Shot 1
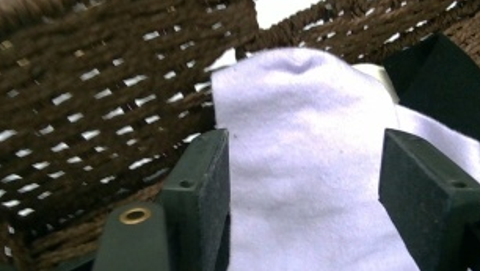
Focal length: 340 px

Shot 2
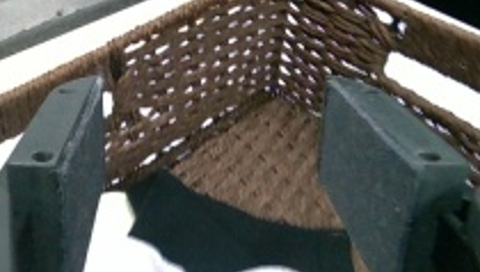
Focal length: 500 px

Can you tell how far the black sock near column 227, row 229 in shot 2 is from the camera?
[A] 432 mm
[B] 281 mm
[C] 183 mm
B
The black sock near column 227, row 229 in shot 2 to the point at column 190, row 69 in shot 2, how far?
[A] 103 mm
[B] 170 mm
A
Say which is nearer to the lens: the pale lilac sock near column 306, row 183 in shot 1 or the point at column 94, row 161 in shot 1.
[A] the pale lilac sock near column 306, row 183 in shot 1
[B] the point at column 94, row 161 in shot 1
A
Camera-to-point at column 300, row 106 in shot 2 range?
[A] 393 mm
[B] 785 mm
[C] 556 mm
A
